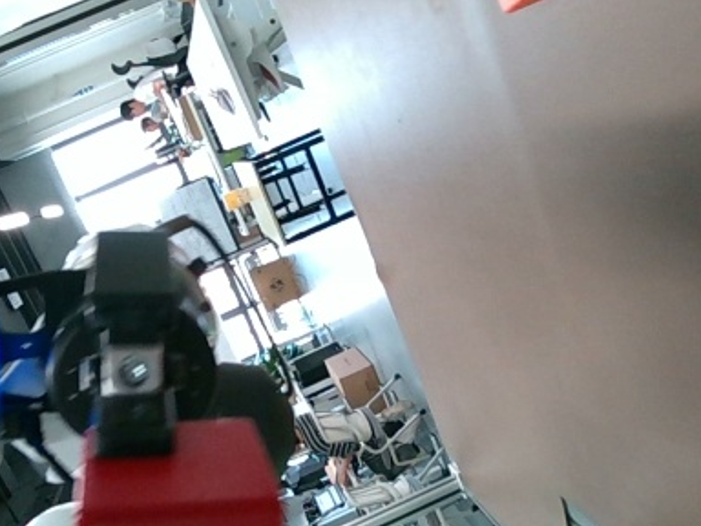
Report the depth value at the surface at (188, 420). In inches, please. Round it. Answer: 11
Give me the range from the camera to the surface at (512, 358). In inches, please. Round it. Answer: 36
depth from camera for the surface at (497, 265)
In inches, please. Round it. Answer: 33
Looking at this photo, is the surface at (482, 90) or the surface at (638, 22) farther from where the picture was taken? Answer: surface at (482, 90)
